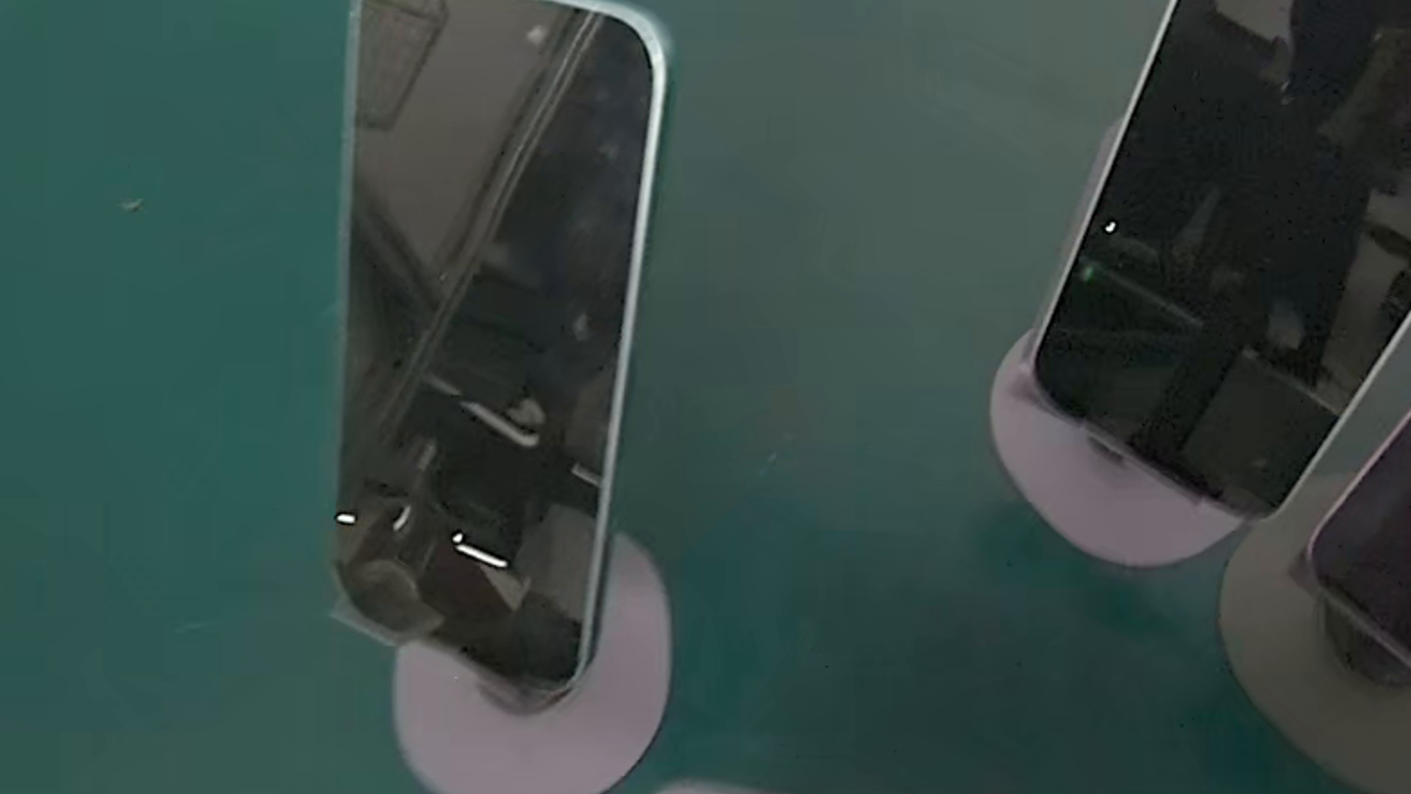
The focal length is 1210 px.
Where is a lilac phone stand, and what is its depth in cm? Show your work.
Pixel: (495, 753)
Edge pixels: (410, 767), (671, 632)
Size in the image = √((671 − 410)² + (767 − 632)²) = 294 px
True size ≈ 8.4 cm
Distance from the camera = focal length × true size ÷ size in the image = 1210 × 8.4 ÷ 294 = 34.6 cm
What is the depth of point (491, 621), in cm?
28.7
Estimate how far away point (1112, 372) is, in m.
0.303
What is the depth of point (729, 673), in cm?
35.4
